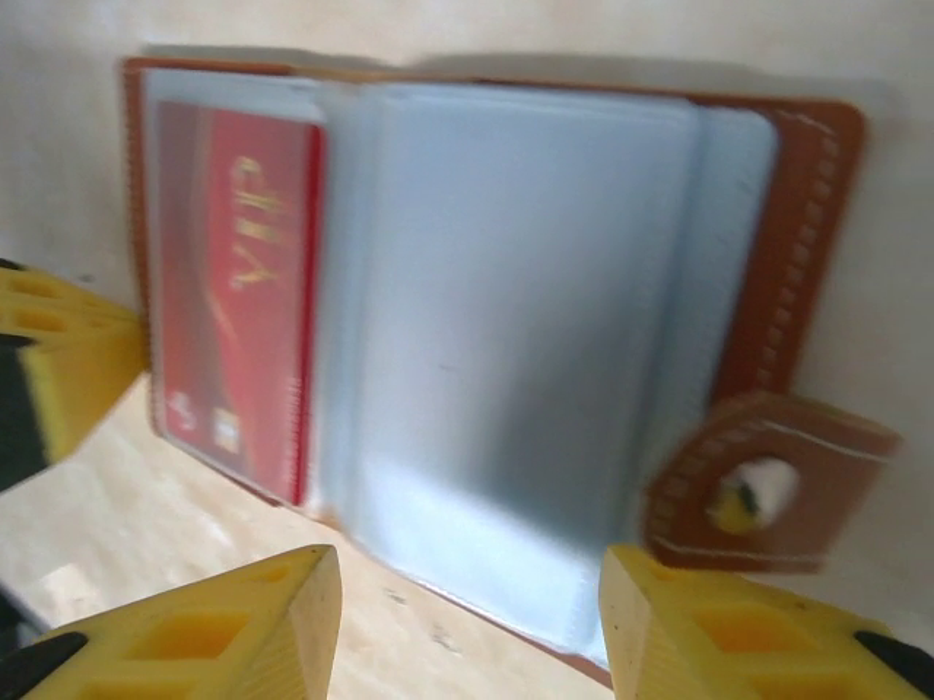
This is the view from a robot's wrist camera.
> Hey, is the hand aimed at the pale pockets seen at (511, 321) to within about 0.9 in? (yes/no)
no
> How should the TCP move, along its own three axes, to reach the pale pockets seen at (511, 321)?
right: 0.3 in, then up: 1.4 in, then forward: 0.8 in
